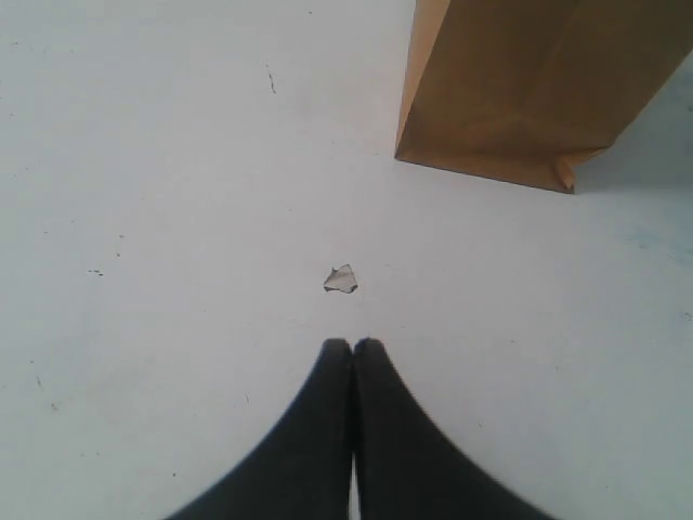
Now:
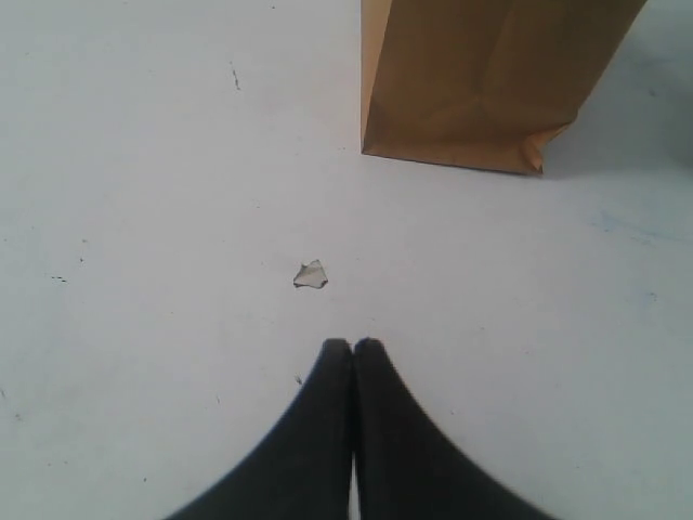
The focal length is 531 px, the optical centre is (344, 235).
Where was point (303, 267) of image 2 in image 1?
[334, 271]
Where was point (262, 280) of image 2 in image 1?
[293, 282]
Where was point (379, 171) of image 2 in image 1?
[412, 179]
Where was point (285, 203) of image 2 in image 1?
[318, 206]
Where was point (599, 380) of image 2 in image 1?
[630, 403]
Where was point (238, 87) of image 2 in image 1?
[275, 89]
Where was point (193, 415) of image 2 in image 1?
[222, 413]
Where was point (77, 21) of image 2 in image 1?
[120, 18]
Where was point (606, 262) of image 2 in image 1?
[641, 283]
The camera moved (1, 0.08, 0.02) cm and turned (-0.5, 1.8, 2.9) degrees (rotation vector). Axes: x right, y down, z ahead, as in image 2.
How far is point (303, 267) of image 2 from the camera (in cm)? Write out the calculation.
In image 1: (334, 271)
Lens distortion: small
Without the rotation = (334, 271) rotated by (0.5, -1.8, -2.9) degrees = (319, 267)
Parallax in x = 319 - 303 = 16 px
Pixels from centre = 319 - 344 = -25 px
Depth = (focal length * move right - pixels from centre * move ahead) / parallax = (531 * 1 - (-25) * 0.02) / 16 = (531 - (-0.5)) / 16 = 531.5 / 16 = 33.2 cm
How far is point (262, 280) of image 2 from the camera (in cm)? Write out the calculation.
In image 1: (293, 282)
Lens distortion: small
Without the rotation = (293, 282) rotated by (0.5, -1.8, -2.9) degrees = (278, 280)
Parallax in x = 278 - 262 = 16 px
Pixels from centre = 278 - 344 = -66 px
Depth = (focal length * move right - pixels from centre * move ahead) / parallax = (531 * 1 - (-66) * 0.02) / 16 = (531 - (-1.32)) / 16 = 532.32 / 16 = 33.3 cm
